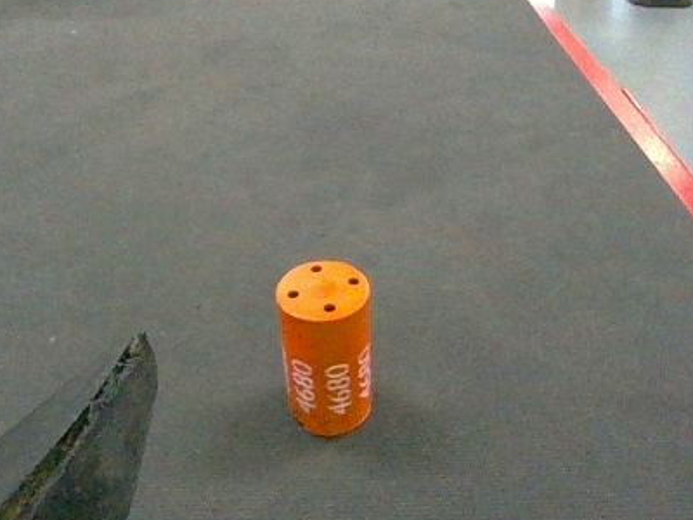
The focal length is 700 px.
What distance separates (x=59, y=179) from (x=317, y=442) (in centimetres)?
37.2

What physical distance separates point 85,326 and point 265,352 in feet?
0.382

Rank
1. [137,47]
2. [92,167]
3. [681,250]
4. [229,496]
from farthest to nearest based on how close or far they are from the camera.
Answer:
[137,47], [92,167], [681,250], [229,496]

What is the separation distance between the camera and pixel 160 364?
0.397 m

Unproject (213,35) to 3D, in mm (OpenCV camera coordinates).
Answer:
(-178, -300, 920)

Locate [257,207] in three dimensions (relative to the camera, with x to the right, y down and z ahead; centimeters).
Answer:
(-7.0, -4.2, 54.4)

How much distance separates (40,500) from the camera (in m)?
0.075

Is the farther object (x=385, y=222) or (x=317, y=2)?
(x=317, y=2)

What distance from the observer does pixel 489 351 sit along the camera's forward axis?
0.401m

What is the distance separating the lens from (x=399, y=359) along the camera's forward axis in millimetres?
397

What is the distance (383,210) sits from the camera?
1.757ft

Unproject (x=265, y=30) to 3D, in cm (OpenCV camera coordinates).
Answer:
(-11.0, -31.1, 93.1)

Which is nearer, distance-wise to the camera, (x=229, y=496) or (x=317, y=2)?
(x=229, y=496)

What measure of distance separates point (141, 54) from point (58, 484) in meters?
0.860

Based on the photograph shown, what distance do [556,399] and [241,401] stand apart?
0.551 feet

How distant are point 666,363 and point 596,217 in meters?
0.161

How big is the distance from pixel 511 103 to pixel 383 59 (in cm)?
19.2

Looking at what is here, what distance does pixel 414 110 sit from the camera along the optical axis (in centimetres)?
70.7

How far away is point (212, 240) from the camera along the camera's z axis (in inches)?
19.91

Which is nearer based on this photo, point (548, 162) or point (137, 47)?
point (548, 162)

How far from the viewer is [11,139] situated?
25.94 inches

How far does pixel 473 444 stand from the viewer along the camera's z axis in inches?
13.56

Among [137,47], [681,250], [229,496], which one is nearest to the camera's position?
[229,496]
